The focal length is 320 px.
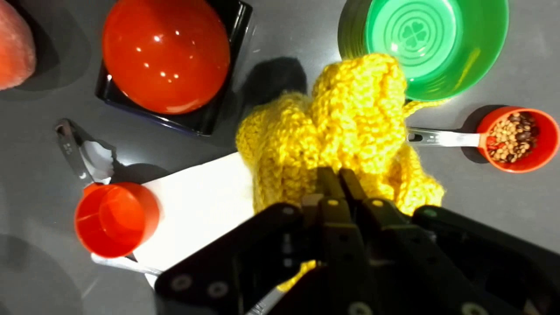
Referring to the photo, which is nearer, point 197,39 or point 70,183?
point 197,39

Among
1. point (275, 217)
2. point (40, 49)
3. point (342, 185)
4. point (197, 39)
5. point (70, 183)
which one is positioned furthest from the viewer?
point (70, 183)

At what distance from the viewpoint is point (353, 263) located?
0.086 metres

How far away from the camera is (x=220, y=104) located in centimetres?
25.8

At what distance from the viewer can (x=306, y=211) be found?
0.427 feet

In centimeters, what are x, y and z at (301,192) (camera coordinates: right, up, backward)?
(1.0, -1.7, -16.1)

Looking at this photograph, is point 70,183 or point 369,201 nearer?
point 369,201

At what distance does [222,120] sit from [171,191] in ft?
0.314

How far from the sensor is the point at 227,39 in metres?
0.236

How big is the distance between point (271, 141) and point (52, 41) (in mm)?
269

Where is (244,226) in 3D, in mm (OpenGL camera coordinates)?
(-12, -24, -111)

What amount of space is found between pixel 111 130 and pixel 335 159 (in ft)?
0.863

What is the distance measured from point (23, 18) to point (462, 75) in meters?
0.413

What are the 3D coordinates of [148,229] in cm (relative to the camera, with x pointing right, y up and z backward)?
(-13.2, -7.2, -32.0)

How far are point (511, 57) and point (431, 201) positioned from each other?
0.837 ft

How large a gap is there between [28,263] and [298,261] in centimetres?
40.0

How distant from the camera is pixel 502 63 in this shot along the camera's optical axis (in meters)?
0.326

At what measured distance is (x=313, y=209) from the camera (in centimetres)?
13.2

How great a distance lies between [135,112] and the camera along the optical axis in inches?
9.97

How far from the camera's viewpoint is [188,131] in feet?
0.841

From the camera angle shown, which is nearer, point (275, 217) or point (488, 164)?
point (275, 217)

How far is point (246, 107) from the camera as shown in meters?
0.328

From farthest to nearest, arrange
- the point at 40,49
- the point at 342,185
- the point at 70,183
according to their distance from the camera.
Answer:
the point at 70,183 → the point at 40,49 → the point at 342,185
